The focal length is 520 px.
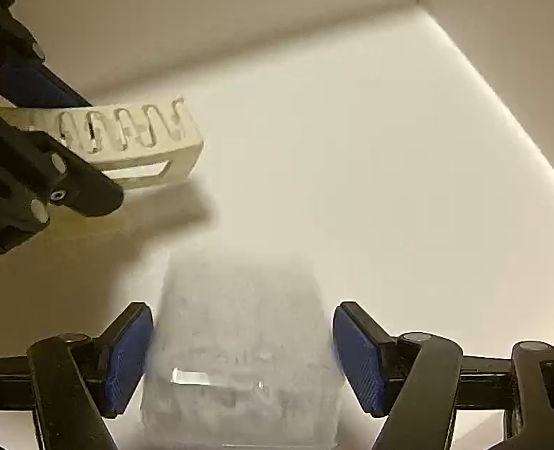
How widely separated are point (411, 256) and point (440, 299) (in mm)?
25

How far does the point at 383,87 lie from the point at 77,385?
0.837ft

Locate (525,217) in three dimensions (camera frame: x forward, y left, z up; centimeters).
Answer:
(25.8, -13.0, 0.2)

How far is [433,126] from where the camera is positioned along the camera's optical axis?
0.925 feet

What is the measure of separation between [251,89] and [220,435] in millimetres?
209

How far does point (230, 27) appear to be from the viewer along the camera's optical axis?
282 mm

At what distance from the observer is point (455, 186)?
265 mm

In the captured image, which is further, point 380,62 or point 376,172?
point 380,62

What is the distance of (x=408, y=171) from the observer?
0.880 ft

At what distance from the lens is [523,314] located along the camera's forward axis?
0.780ft

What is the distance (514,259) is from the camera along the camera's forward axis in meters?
0.25

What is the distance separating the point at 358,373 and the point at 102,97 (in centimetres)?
22.1

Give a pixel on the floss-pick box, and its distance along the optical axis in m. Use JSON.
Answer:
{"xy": [241, 366], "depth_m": 0.122}

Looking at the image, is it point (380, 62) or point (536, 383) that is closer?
point (536, 383)

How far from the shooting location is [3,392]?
0.268 ft

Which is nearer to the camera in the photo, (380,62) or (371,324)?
(371,324)

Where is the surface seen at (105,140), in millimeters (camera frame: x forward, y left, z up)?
(181, 61, 30)

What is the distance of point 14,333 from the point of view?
21.4 centimetres
